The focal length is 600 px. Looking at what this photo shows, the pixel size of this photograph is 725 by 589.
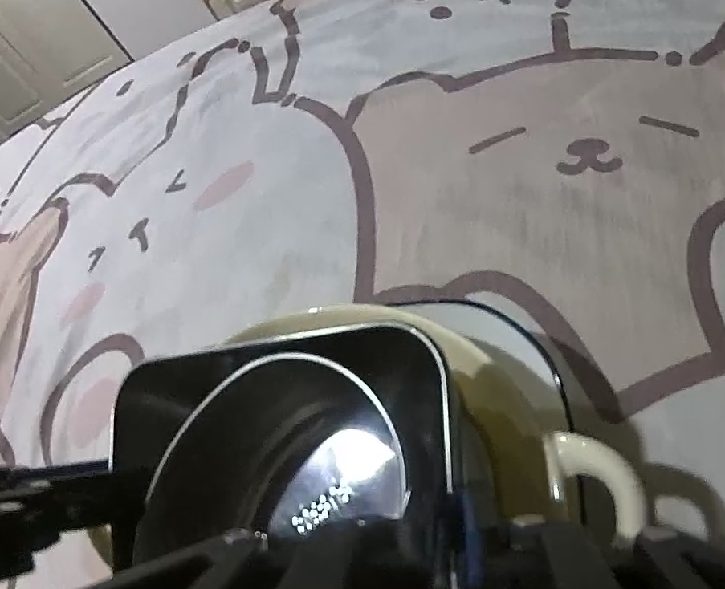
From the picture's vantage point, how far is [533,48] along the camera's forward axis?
379 mm

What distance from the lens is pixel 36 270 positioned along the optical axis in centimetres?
50.2

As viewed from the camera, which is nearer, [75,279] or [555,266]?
[555,266]

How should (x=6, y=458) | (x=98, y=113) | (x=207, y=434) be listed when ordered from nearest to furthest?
(x=207, y=434) → (x=6, y=458) → (x=98, y=113)

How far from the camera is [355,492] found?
177 millimetres

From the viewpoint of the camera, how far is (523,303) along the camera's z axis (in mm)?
283

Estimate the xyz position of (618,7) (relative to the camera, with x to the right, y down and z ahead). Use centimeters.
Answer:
(17.7, -21.6, 37.3)

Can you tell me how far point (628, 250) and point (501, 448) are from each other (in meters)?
0.146

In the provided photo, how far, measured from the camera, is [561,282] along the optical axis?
0.281m

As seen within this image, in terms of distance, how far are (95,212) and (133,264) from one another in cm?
10.8

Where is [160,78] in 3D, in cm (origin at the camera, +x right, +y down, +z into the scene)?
(-21.9, -23.2, 58.4)

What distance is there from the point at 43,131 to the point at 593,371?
2.346 feet

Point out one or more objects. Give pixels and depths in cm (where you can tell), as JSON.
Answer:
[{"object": "white plate", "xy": [513, 335]}, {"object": "round bowl", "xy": [288, 448], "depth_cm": 19.3}, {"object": "cream bowl", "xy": [577, 456], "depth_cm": 17.3}, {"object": "square dish", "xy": [425, 391], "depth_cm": 16.3}]

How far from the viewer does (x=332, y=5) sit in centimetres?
51.4

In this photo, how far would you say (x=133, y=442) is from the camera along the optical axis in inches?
7.74

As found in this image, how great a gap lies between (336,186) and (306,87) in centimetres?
12.4

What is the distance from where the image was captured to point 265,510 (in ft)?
0.623

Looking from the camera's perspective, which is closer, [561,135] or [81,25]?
[561,135]
